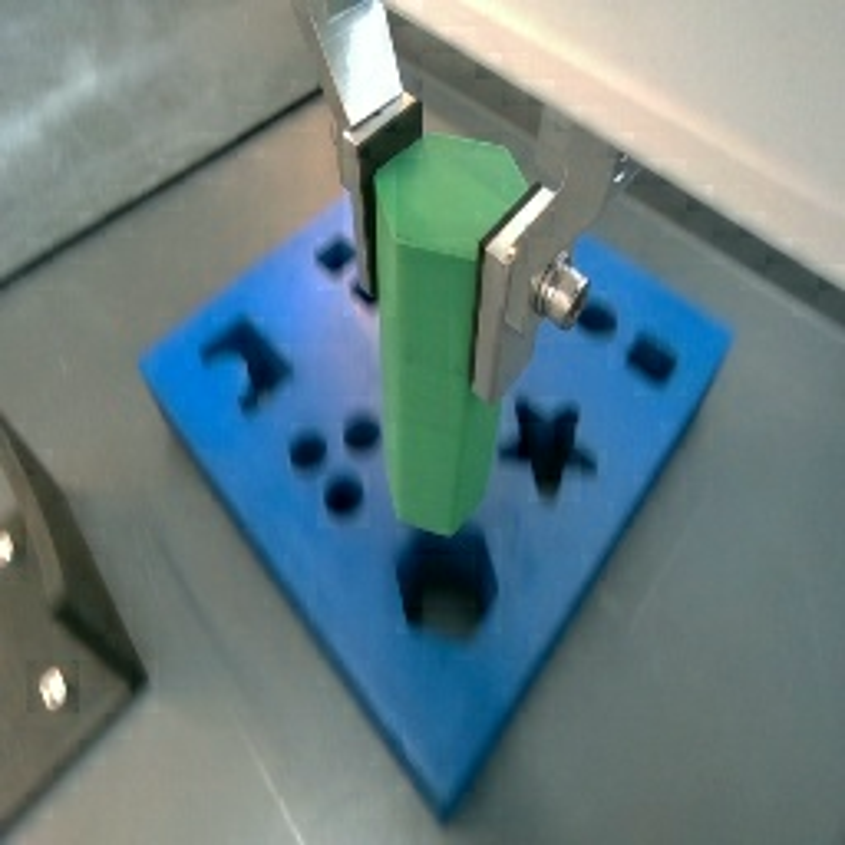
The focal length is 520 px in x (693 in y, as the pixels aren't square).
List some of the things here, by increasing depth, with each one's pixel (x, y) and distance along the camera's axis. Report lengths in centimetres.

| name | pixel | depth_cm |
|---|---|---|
| black metal bracket | [70, 665] | 24.9 |
| blue shape sorting board | [272, 387] | 31.0 |

